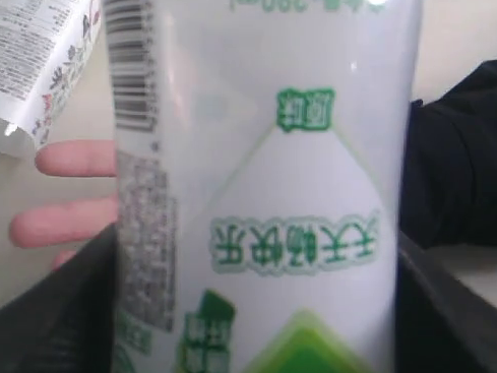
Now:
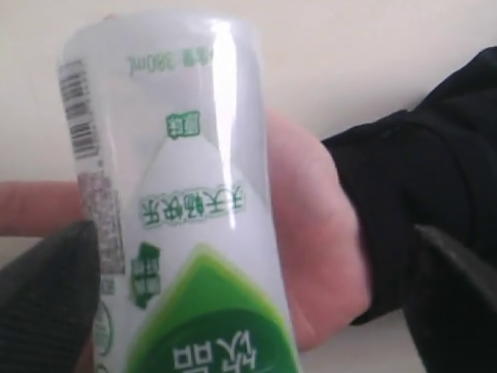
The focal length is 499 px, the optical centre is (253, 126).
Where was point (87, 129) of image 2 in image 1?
moved
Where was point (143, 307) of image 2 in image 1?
moved
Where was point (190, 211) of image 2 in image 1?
moved
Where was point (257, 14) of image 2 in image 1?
hidden
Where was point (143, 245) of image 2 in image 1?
moved
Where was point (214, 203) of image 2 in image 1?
moved
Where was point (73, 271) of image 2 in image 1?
on the gripper
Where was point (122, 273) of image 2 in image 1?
moved
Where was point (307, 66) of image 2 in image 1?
hidden
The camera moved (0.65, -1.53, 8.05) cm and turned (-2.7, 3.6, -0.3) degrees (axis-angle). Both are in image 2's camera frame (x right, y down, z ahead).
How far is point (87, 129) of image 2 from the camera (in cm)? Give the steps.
In image 1: it moved, so can't triangulate
Depth ≈ 12.0 cm
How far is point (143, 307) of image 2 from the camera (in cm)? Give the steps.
In image 1: it moved, so can't triangulate
Depth ≈ 11.2 cm
